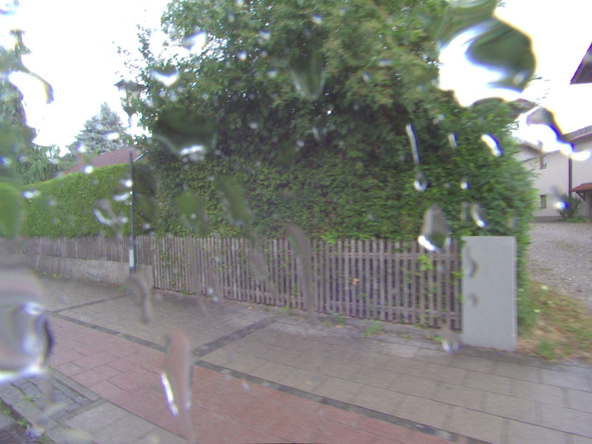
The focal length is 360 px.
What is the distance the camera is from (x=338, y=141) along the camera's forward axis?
194 inches

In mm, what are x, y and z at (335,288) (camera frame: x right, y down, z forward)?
(631, 1024, 5778)

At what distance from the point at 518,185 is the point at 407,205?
3.90 ft

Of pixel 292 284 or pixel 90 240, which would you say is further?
pixel 90 240

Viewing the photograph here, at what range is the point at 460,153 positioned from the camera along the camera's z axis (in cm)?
425

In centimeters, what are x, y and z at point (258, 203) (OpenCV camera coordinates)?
(-59, -28, 567)

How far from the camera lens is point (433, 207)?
4.30 m

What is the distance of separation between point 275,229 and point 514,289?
3161mm

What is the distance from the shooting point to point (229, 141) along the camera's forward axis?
5852mm

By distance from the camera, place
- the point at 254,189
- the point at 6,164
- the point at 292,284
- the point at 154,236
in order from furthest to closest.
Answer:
the point at 6,164 → the point at 154,236 → the point at 254,189 → the point at 292,284

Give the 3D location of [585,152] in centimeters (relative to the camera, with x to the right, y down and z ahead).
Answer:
(2455, -569, 3177)

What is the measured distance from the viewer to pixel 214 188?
20.0 feet

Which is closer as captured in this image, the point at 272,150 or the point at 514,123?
the point at 514,123

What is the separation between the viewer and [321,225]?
5123mm

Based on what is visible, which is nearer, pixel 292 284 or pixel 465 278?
pixel 465 278

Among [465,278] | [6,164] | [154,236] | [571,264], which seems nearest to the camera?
[465,278]

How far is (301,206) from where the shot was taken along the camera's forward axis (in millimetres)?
5233

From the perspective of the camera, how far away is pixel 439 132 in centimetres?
453

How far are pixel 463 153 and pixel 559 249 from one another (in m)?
9.37

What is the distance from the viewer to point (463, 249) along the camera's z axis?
4.08 metres

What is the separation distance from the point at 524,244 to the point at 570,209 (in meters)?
34.9

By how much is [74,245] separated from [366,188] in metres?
8.31

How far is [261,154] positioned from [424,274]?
2.84m
